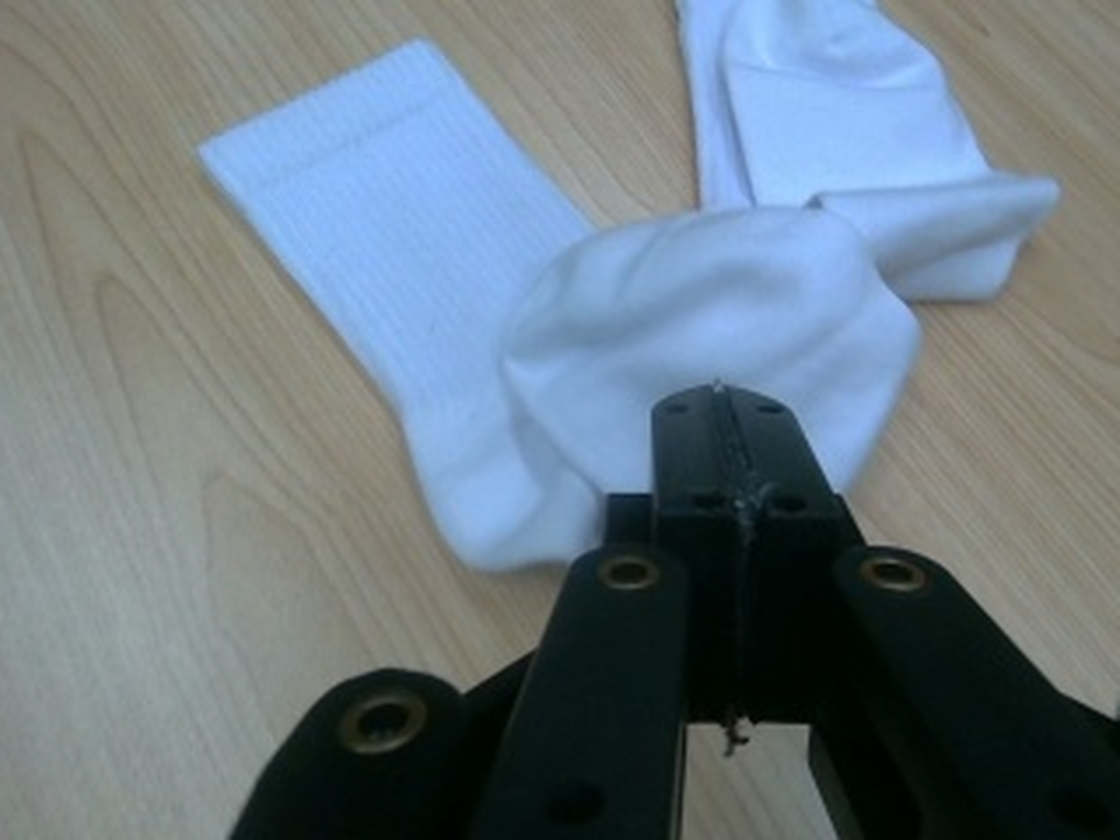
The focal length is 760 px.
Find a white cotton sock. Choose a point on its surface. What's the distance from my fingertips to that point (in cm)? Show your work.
Where the fingertips would meet: pixel (699, 463), depth ≈ 11.2 cm
White cotton sock: pixel (400, 204), depth ≈ 20.0 cm
Forward = object depth − fingertip depth = 20.0 − 11.2 = 8.8 cm
Right of the fingertips ≈ -7.1 cm
Down from the fingertips ≈ -6.3 cm
Total distance = √(forward² + right² + down²) = √(8.8² + (-7.1)² + (-6.3)²) = 12.9 cm
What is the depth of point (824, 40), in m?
0.226
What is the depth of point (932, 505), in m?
0.193
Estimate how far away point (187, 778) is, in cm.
14.5
